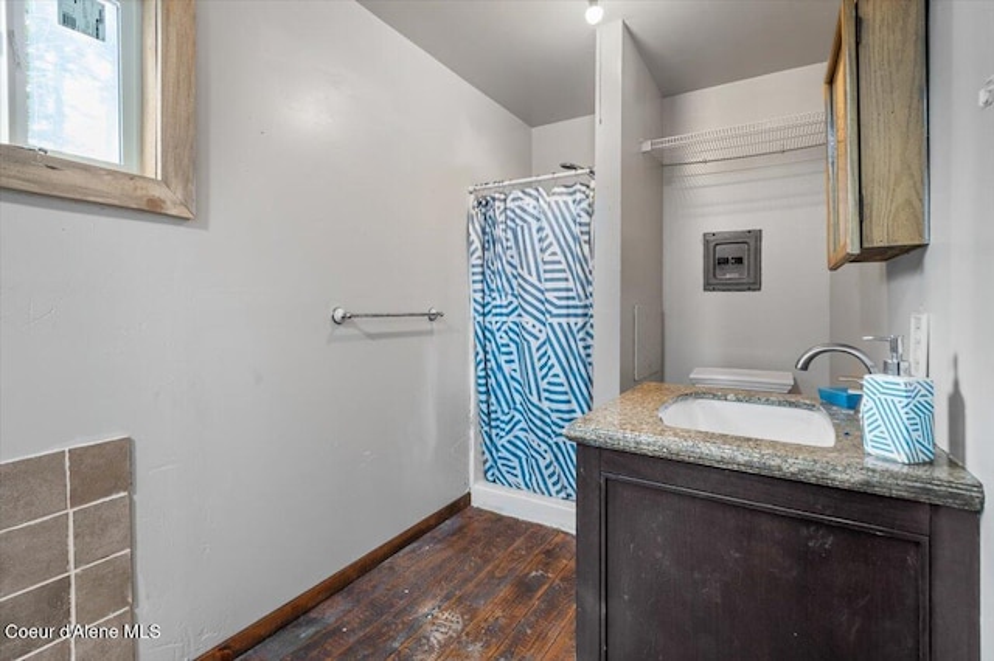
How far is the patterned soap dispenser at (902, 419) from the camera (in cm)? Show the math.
Edge pixels: (897, 376), (897, 463)
Actual size: about 15.8 cm
Size in the image = 463 - 376 = 87 px
Focal length: about 450 px
Depth = focal length * actual size / size in the image = 450 * 15.8 / 87 = 81.7 cm
